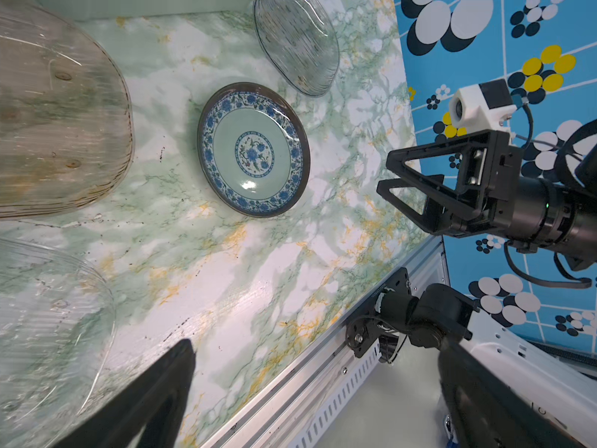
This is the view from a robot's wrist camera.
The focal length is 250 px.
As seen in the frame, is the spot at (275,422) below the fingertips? Yes
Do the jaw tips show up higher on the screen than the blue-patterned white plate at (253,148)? No
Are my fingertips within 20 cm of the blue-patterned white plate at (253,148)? No
